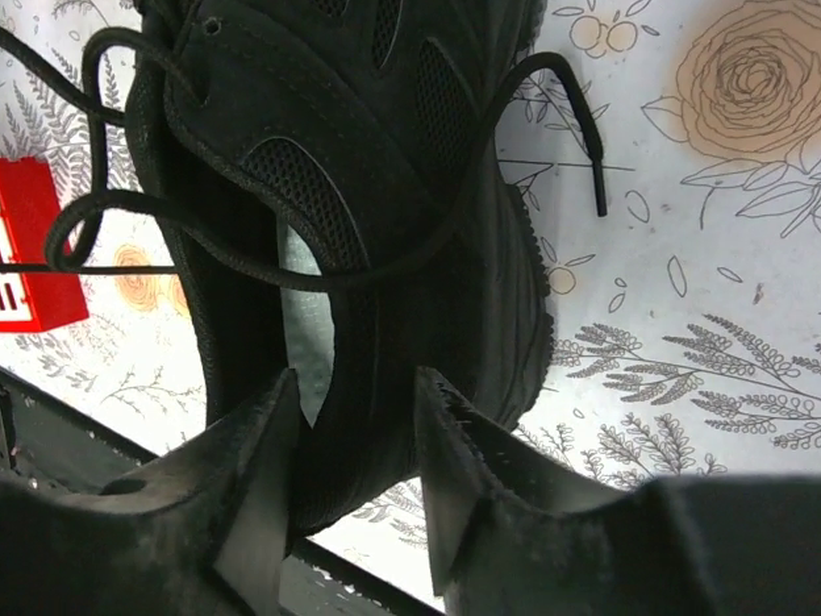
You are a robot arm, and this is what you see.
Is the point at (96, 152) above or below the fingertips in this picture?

Above.

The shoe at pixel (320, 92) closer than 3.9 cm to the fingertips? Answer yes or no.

No.

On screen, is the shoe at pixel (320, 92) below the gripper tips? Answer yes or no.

No.

